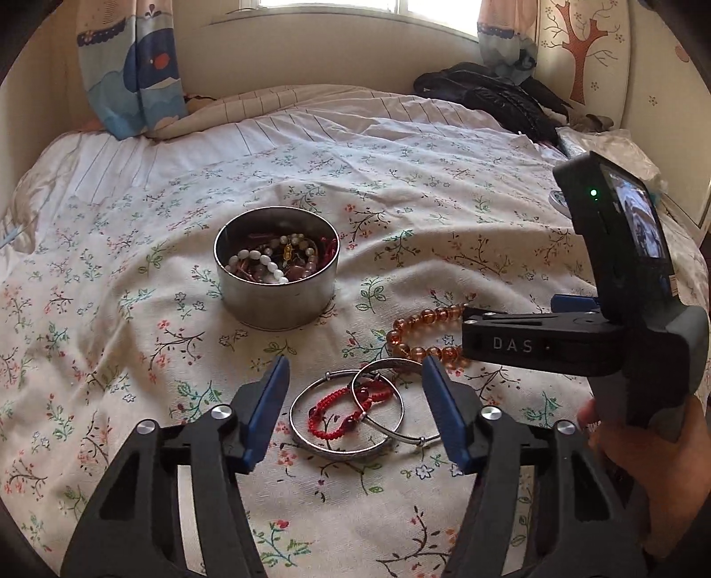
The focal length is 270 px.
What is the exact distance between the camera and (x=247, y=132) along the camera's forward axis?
0.562 m

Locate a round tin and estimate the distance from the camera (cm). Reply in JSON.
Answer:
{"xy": [276, 274], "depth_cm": 21.5}

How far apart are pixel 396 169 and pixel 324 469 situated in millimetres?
378

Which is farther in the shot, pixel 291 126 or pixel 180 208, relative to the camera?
pixel 291 126

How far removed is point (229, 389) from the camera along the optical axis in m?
0.154

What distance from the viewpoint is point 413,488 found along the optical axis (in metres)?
0.114

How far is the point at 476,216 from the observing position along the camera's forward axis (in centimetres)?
27.9

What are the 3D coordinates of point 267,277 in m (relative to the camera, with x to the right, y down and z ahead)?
(-0.070, -0.010, 0.218)

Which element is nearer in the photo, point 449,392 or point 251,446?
point 251,446

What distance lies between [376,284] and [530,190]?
0.370 meters

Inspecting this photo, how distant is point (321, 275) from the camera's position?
188 millimetres

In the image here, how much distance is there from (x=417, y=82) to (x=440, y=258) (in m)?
1.097

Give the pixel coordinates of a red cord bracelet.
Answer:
(344,407)

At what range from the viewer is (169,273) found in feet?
0.694

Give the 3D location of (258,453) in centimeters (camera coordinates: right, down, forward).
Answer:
(-2.9, 5.0, 7.0)

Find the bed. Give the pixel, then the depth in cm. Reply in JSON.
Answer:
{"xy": [400, 213], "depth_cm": 26.9}

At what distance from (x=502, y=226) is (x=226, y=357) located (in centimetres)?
26.9

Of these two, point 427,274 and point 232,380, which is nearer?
point 232,380

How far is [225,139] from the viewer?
54.4 centimetres

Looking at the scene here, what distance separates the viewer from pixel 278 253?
23.6cm
